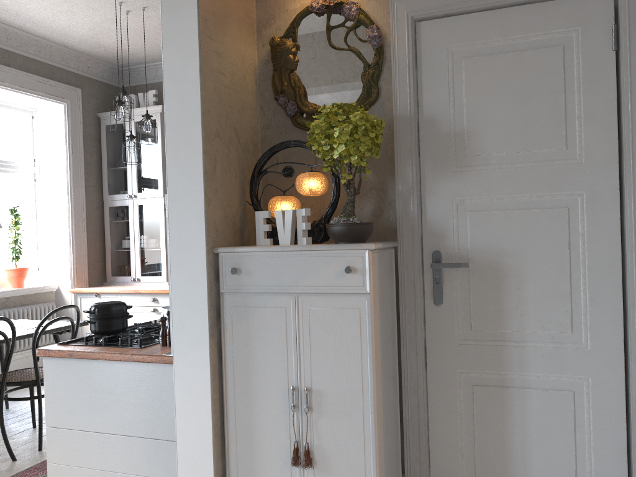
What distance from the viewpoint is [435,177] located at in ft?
7.45

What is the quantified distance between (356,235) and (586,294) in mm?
906

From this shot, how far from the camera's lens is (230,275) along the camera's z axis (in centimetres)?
215

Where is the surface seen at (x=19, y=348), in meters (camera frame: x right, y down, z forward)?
(-3.10, 1.05, 5.29)

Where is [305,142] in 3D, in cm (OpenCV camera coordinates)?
(-15, -40, 230)

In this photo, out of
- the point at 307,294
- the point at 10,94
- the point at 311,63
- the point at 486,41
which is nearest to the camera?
the point at 307,294

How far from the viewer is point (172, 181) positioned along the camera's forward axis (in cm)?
219

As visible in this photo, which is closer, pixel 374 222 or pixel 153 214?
pixel 374 222

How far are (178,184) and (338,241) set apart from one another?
2.21 ft

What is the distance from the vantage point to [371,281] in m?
1.96

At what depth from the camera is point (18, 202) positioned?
379 inches

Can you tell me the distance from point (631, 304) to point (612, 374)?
11.0 inches

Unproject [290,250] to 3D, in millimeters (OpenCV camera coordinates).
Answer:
(-190, 45, 2057)

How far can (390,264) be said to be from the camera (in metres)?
2.23

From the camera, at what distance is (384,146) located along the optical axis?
236cm

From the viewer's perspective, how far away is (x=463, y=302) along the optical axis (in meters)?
2.25

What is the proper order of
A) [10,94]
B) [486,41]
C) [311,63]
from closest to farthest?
[486,41] < [311,63] < [10,94]

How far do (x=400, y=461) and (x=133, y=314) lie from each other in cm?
393

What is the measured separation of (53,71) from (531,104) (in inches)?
204

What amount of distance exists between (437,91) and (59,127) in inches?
190

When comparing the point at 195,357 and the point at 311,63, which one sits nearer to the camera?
the point at 195,357

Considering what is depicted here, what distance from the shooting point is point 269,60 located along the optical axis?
2.54m

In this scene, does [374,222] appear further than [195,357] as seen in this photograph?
Yes
